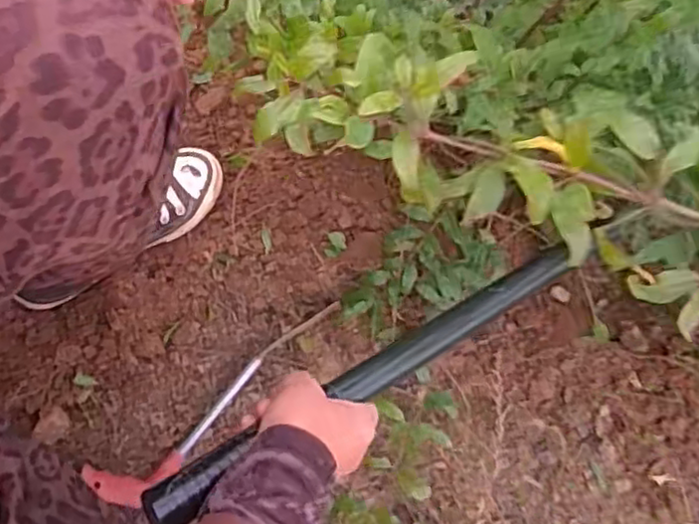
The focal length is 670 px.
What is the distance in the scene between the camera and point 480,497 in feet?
2.281

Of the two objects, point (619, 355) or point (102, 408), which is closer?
point (102, 408)

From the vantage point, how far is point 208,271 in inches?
26.58

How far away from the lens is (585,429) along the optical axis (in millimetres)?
736

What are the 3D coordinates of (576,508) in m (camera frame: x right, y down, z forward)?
(0.215, 0.237, 0.724)

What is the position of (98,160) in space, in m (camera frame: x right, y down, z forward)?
(-0.115, -0.046, 0.292)

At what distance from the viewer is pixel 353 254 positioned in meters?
0.700

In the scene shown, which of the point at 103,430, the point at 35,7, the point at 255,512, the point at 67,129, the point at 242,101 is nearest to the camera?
the point at 35,7

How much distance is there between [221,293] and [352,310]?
0.436 feet

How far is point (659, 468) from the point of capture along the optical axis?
2.452 feet

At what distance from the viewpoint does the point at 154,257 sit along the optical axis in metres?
0.655

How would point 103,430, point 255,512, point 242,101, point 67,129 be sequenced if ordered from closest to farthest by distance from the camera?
point 67,129
point 255,512
point 103,430
point 242,101

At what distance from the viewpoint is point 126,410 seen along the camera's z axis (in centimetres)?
64.7

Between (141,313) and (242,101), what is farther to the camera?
(242,101)

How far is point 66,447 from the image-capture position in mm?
628

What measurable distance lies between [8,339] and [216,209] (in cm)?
23.9

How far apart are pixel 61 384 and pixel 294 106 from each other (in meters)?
0.476

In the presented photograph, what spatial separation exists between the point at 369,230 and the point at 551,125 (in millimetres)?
467

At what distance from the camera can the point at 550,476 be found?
0.723 metres

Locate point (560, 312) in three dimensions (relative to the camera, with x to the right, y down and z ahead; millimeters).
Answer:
(218, 50, 764)

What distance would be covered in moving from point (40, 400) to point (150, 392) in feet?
0.341

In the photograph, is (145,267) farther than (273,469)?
Yes

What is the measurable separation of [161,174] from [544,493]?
545 millimetres
